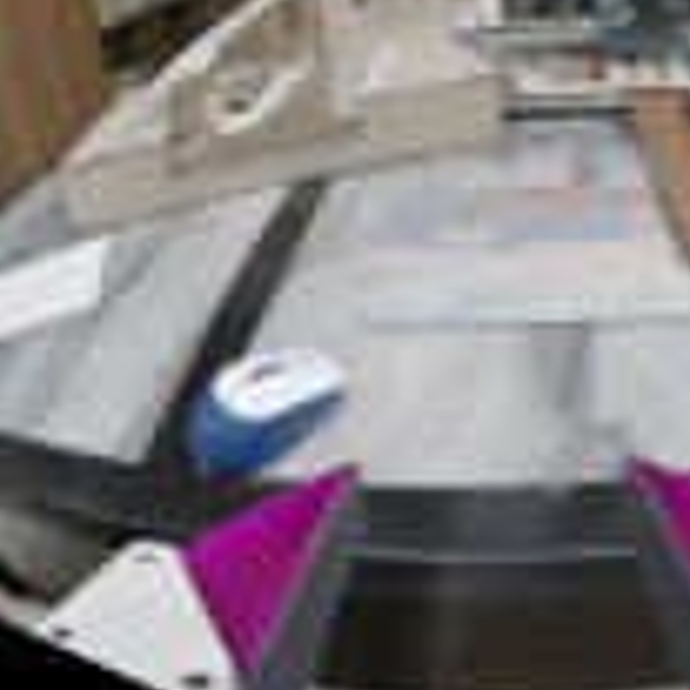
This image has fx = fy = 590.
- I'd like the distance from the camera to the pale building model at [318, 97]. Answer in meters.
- 0.605 meters.
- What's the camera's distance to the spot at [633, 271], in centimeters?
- 41.8 centimeters.
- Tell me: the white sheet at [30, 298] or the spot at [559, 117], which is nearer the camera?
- The white sheet at [30, 298].
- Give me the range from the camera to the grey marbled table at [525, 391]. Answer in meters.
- 0.354 meters.
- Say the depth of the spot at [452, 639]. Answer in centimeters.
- 62.8 centimeters.
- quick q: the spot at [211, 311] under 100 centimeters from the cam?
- Yes.
